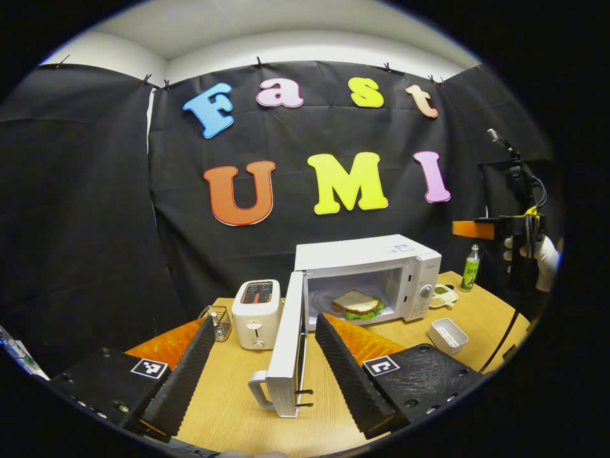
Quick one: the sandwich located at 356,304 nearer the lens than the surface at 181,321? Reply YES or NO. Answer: YES
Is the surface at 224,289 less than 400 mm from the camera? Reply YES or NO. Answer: NO
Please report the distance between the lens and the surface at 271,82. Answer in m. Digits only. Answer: 0.765
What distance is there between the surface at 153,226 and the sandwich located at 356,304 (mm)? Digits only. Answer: 842
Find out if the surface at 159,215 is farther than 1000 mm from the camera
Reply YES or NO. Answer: NO
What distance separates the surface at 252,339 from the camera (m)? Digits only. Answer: 0.433
